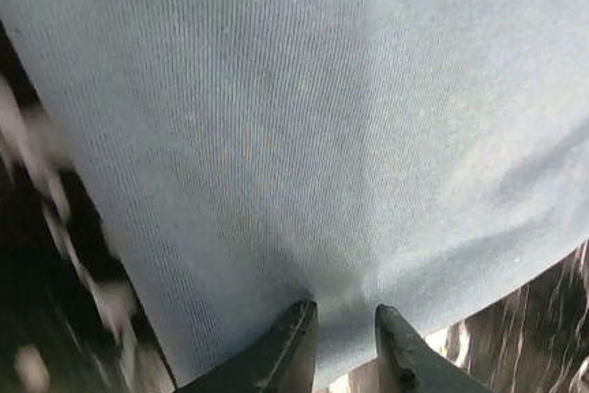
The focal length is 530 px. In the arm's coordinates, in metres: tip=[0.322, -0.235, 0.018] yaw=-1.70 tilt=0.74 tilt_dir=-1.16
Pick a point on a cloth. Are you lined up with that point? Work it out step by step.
Cloth: pixel (355, 116)
Where the gripper would land if lowered straight down: (322, 307)
Offset right in the picture: about 0.011 m
Offset up in the picture: about 0.054 m
Picture right, in the arm's axes = (cos(yaw), sin(yaw)) = (cos(-1.70), sin(-1.70)) = (-0.129, -0.992)
Picture up, in the arm's axes = (-sin(yaw), cos(yaw)) = (0.992, -0.129)
Move = offset right * picture right + offset up * picture up = 0.011 * (-0.129, -0.992) + 0.054 * (0.992, -0.129) = (0.052, -0.018) m
Goal = tip + move = (0.322, -0.235) + (0.052, -0.018) = (0.374, -0.253) m
Distance to move = sqrt(0.052^2 + (-0.018)^2) = 0.055 m
Lined up (within 0.02 m)? 0.055 >= 0.02, so no
